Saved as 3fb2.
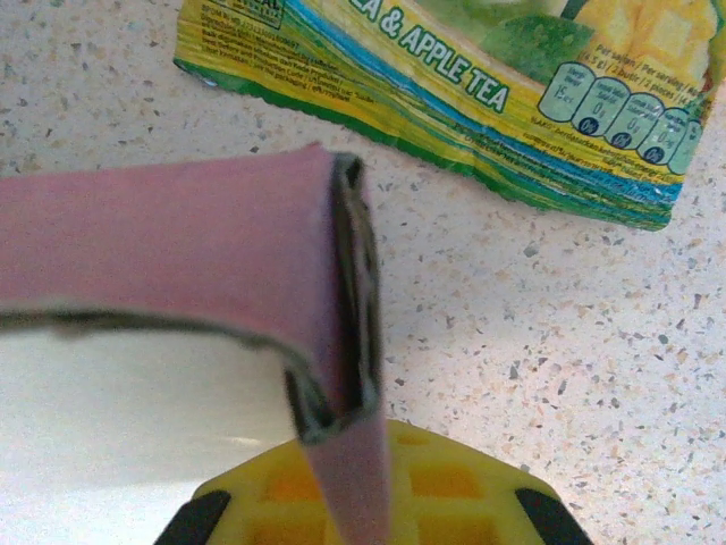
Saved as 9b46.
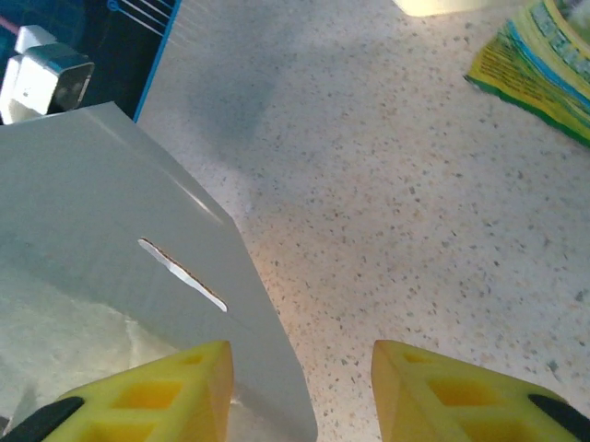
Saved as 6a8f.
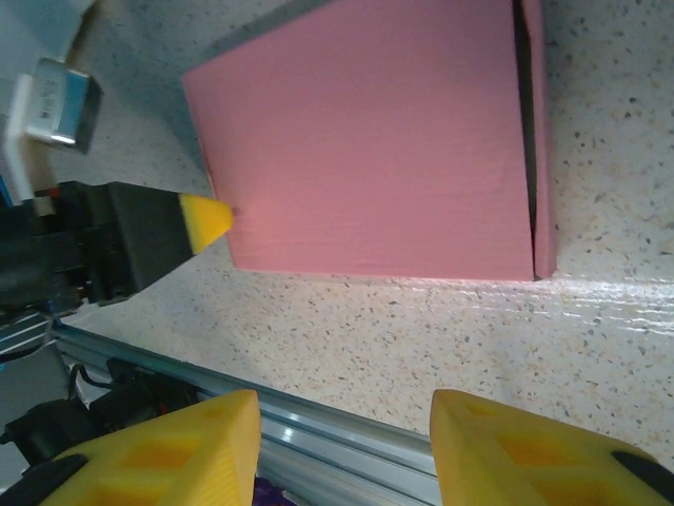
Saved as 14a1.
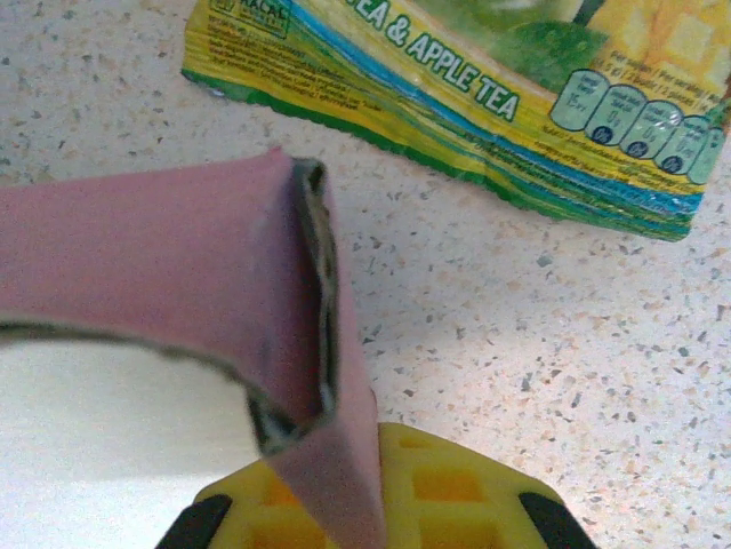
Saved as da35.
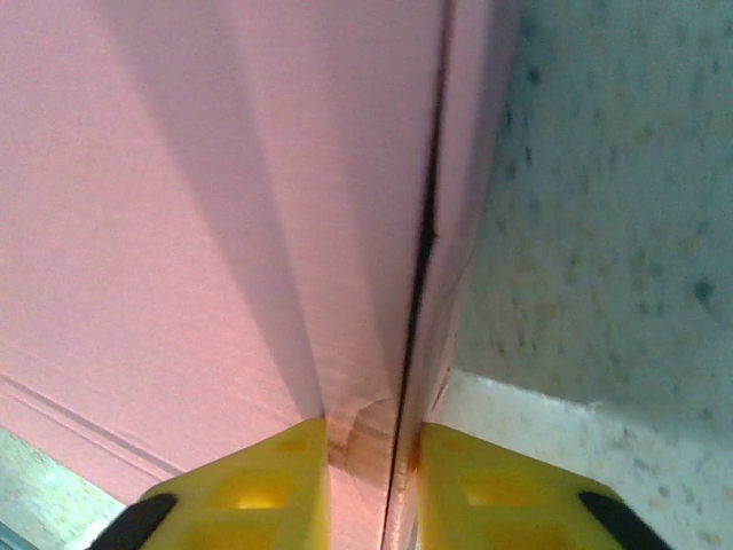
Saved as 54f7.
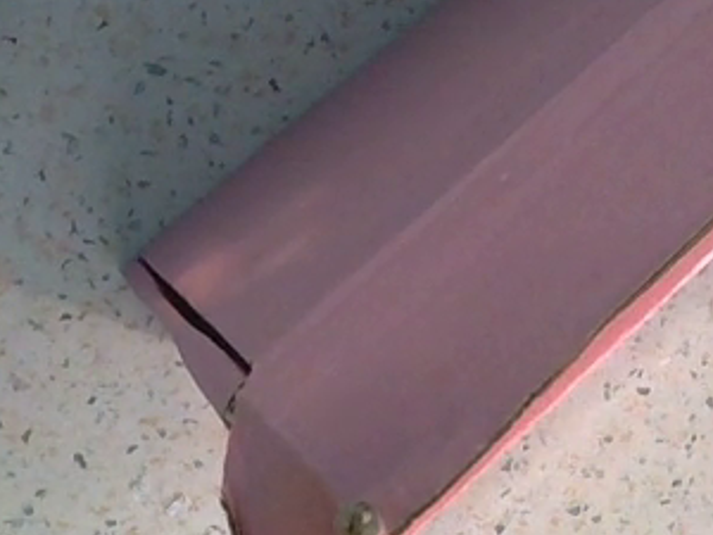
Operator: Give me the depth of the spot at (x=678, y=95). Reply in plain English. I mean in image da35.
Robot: Estimated at 7.1 cm.
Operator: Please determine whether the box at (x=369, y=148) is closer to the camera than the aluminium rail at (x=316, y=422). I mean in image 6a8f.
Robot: yep
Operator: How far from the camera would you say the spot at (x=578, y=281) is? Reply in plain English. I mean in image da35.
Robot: The spot at (x=578, y=281) sits about 8.8 cm away.
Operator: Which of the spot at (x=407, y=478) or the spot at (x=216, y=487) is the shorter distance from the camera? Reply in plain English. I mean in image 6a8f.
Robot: The spot at (x=216, y=487) is closer to the camera.
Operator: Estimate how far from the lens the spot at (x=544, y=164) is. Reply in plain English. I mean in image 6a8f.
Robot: Roughly 16.2 cm.
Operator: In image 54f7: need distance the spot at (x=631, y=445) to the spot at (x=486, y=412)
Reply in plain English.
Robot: They're about 19.1 cm apart.
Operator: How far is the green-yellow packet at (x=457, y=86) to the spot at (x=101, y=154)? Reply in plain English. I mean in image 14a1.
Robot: Straight line: 9.8 cm.
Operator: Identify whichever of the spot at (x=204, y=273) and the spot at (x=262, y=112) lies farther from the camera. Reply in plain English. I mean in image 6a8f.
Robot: The spot at (x=204, y=273) is further away.
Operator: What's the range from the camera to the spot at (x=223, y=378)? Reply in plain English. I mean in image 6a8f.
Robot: Around 40.9 cm.
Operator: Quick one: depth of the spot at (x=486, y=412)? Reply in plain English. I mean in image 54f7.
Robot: Roughly 9.4 cm from the viewpoint.
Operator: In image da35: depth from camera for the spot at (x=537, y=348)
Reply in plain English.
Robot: About 9.7 cm from the camera.
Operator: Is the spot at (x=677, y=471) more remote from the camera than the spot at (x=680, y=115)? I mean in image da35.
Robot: yep
